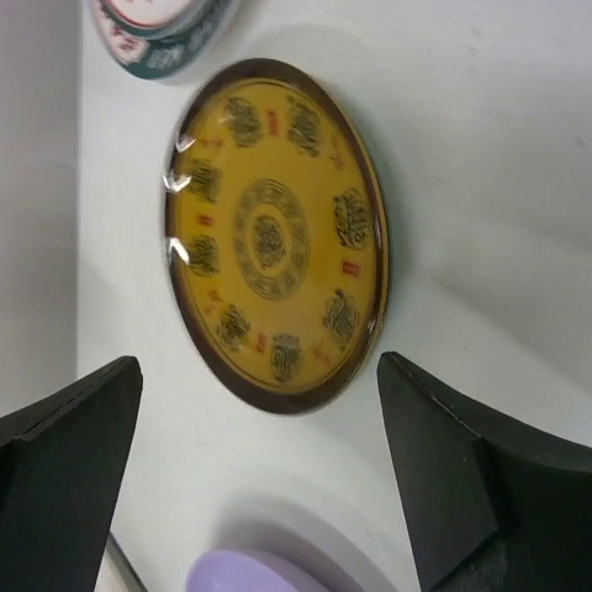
Centering the tool tip on the large pale yellow plate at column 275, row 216 calls for a sideways translation of 0.5 centimeters to the right.
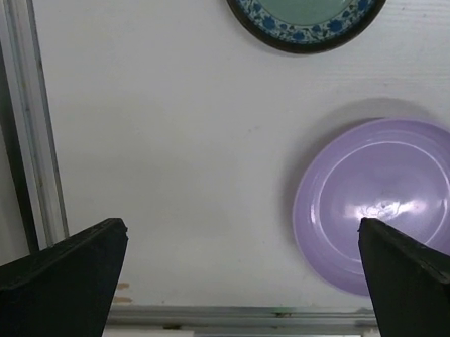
Centering the tool tip on the plate at column 410, row 175 calls for a sideways translation of 16.7 centimeters to the right.
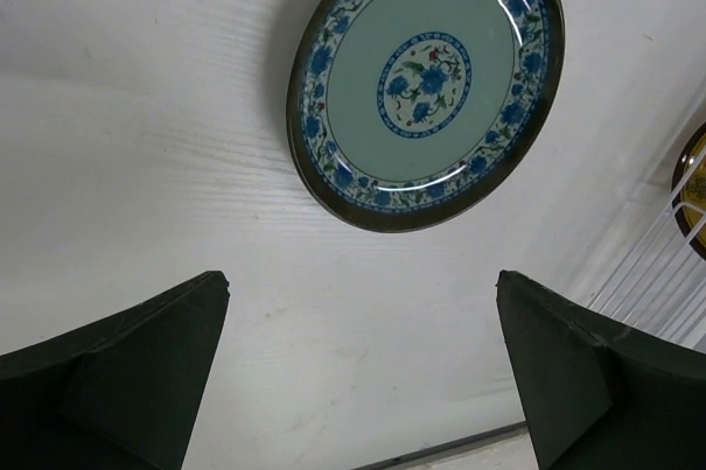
Centering the tool tip on the plate at column 426, row 75 calls for a sideways translation of 3.0 centimeters to the right.
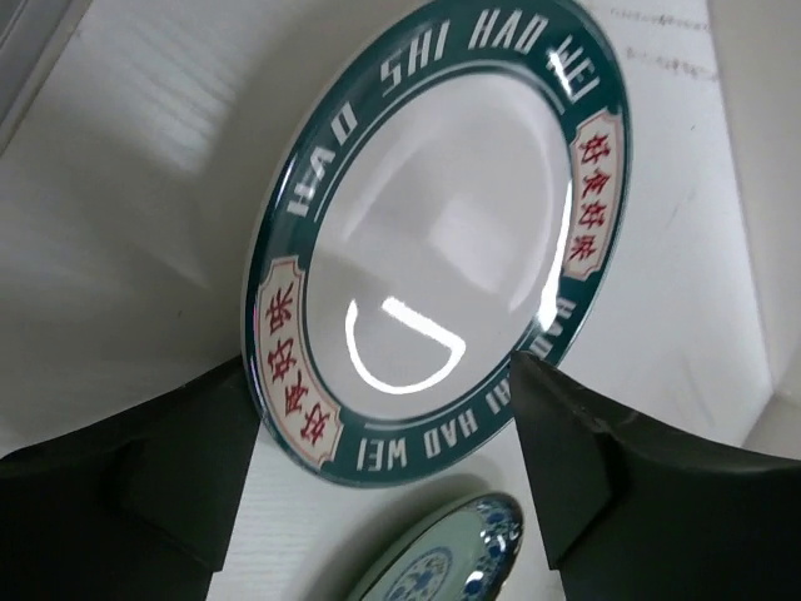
Centering the tool tip on the plate at column 441, row 219 calls for a sideways translation of 1.9 centimeters to the right.
